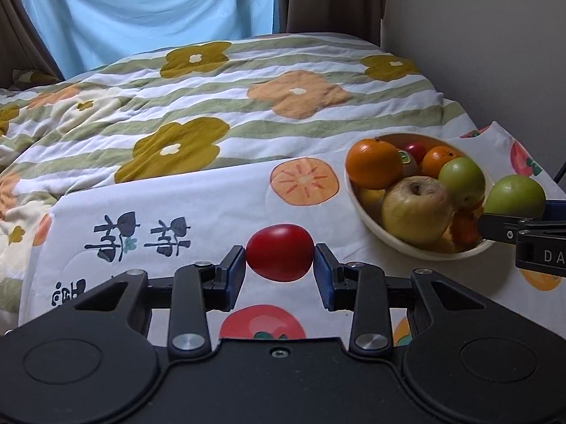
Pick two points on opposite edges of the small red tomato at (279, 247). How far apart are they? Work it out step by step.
Real size ≈ 2.8 cm
Edges: (279, 224), (279, 281)
Size in pixels = 281 − 224 = 57 px
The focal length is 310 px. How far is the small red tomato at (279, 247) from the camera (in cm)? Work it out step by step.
Depth = focal length × real size / size in pixels = 310 × 2.8 / 57 = 15.2 cm
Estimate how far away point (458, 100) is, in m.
1.009
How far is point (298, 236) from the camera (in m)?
0.143
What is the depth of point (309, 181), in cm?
37.2
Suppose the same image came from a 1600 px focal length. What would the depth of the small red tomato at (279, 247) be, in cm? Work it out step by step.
Depth = focal length × real size / size in pixels = 1600 × 2.8 / 57 = 78.6 cm
